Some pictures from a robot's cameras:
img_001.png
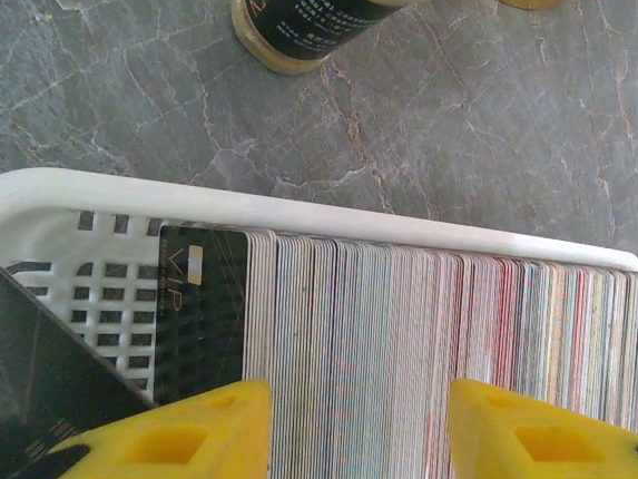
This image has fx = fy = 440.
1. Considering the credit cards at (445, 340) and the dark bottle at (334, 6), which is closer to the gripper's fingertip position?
credit cards
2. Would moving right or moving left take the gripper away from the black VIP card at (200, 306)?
right
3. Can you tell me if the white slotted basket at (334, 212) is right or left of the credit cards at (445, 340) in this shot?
left
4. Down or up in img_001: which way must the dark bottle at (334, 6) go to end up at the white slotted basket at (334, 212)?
down
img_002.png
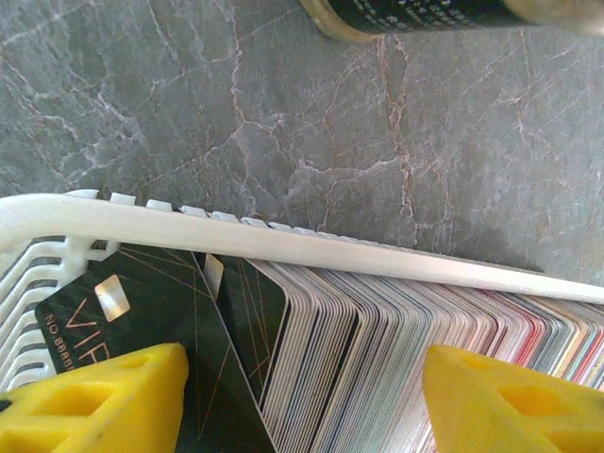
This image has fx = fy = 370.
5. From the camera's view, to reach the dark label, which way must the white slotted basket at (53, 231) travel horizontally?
right
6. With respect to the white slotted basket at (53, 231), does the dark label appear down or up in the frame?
up
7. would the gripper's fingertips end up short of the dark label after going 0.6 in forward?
Yes
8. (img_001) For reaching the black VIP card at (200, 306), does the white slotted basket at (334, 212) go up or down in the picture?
down
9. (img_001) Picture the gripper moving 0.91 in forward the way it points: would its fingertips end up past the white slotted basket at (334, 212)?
No
